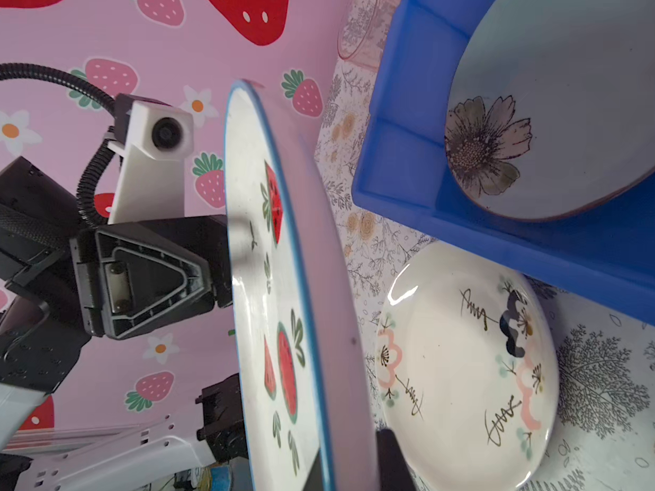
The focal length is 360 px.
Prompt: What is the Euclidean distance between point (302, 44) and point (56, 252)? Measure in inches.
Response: Close to 22.2 inches.

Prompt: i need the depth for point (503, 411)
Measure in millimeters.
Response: Estimated at 256 millimeters.

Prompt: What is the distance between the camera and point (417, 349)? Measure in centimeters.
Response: Depth: 35.1 centimeters.

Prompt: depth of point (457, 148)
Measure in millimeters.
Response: The camera is 316 millimeters from point (457, 148).

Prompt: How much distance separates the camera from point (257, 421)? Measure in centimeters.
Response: I'd say 22.1 centimeters.

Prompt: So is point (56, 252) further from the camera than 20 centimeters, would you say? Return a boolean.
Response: True

